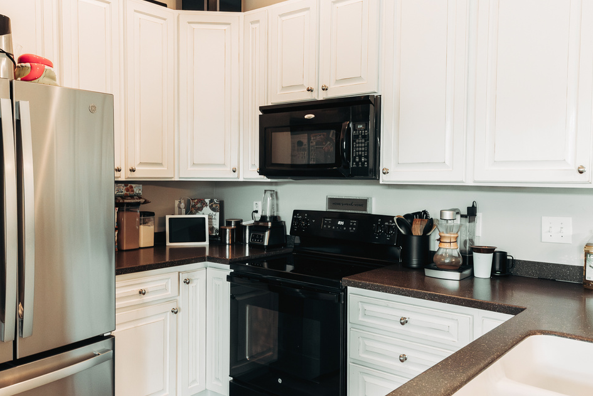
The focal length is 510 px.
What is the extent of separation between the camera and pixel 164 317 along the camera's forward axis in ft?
8.67

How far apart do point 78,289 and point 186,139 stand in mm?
1331

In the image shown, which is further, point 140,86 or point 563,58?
point 140,86

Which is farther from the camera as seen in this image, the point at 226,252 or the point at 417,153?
the point at 226,252

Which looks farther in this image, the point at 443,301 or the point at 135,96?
the point at 135,96

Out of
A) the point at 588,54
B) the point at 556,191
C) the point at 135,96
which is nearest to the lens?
the point at 588,54

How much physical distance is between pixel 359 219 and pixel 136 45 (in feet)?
5.20

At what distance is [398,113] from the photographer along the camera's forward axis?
249 cm

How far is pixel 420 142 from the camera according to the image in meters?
2.42

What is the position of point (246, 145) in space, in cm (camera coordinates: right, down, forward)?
(-31, -31, 310)

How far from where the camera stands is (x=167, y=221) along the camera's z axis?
9.98 feet

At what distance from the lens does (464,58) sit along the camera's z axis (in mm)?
2275

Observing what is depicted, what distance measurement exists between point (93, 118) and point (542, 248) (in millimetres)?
2056

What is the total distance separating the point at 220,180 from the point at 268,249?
20.7 inches

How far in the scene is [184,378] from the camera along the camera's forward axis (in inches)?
109

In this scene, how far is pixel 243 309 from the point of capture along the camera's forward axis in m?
2.70

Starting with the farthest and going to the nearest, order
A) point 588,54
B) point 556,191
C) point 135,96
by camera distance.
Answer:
point 135,96, point 556,191, point 588,54

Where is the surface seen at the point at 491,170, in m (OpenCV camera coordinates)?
(0.82, -0.11, 2.22)

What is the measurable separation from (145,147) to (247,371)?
1.37 metres

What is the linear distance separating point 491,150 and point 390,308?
795 mm

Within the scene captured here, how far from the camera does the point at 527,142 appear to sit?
212 cm

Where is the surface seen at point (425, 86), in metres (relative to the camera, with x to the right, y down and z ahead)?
(0.59, -0.51, 2.40)

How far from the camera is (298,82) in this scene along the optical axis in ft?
9.35
